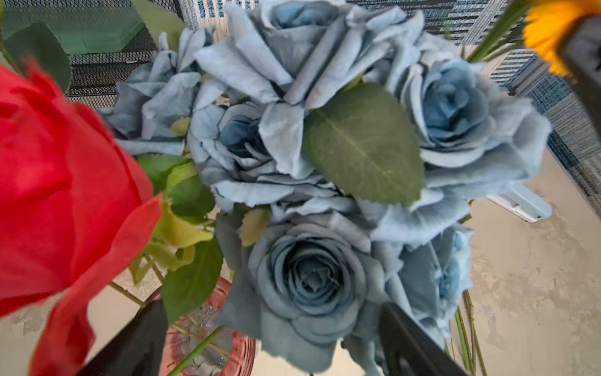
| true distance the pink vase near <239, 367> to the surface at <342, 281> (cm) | 14.6 |
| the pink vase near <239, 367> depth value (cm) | 19.7 |
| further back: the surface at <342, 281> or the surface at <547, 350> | surface at <547, 350> |
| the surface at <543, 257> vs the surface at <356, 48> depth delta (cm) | 40.8 |
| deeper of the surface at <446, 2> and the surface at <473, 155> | surface at <446, 2> |
